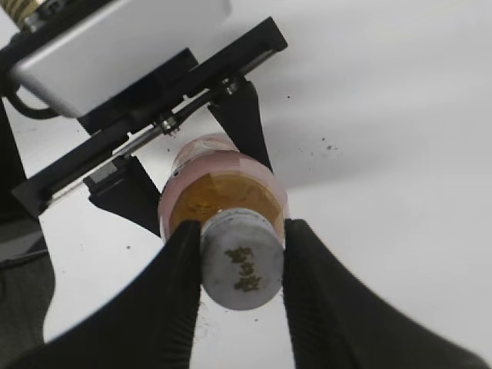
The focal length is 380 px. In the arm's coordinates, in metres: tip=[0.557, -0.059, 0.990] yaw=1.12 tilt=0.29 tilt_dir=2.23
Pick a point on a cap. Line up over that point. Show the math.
Cap: pixel (242, 270)
Going straight down, the gripper lands at: (244, 249)
Gap right in the picture ≈ -0.001 m
Gap up in the picture ≈ -0.005 m
Picture right, in the arm's axes = (cos(yaw), sin(yaw)) = (cos(1.12), sin(1.12)) = (0.436, 0.900)
Picture up, in the arm's axes = (-sin(yaw), cos(yaw)) = (-0.900, 0.436)
Move = gap right * picture right + gap up * picture up = -0.001 * (0.436, 0.900) + (-0.005) * (-0.900, 0.436) = (0.004, -0.003) m
Target = tip + move = (0.557, -0.059) + (0.004, -0.003) = (0.561, -0.062) m
Distance to move = sqrt(0.004^2 + (-0.003)^2) = 0.005 m
Lined up before moving (within 0.02 m)? 0.005 < 0.02, so yes
